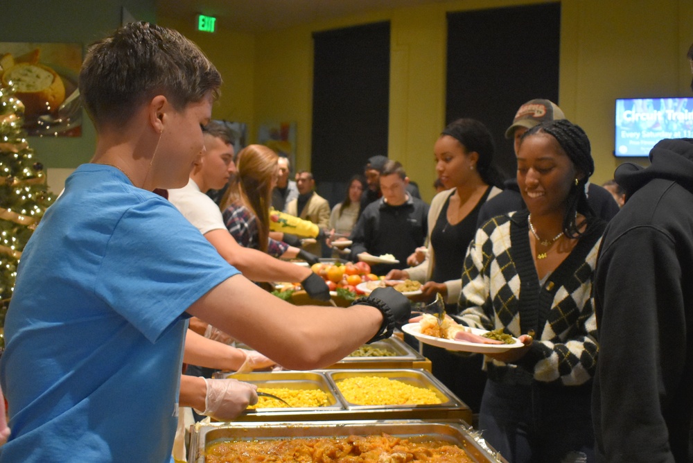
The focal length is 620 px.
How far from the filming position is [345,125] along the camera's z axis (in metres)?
10.1

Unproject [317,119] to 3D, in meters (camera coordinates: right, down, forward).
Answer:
(-0.49, -1.88, 10.48)

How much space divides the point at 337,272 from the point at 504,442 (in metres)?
1.89

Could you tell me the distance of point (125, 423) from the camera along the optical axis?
970 millimetres

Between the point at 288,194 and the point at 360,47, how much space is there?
2.93m

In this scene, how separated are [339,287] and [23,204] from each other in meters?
1.81

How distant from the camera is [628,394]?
116cm

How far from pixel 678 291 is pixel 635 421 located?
0.25m

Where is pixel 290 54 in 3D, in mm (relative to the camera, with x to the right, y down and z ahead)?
(-956, -3035, 10703)

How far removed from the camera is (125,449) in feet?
3.19

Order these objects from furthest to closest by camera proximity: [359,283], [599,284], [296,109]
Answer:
[296,109], [359,283], [599,284]

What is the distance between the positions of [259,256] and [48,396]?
1875 millimetres

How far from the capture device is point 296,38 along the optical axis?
34.7 ft

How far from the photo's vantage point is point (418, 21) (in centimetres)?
896

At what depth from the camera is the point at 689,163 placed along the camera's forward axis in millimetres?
1237

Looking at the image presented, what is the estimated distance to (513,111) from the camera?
831 centimetres

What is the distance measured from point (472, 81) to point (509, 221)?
6.94 meters

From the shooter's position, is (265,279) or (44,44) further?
(44,44)

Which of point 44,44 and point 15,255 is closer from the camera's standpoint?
point 15,255

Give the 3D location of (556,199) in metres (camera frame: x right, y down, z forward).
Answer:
(0.67, -0.10, 1.99)

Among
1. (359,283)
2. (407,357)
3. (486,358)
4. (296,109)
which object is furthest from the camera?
(296,109)

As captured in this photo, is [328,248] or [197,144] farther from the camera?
[328,248]

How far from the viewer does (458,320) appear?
6.73 ft
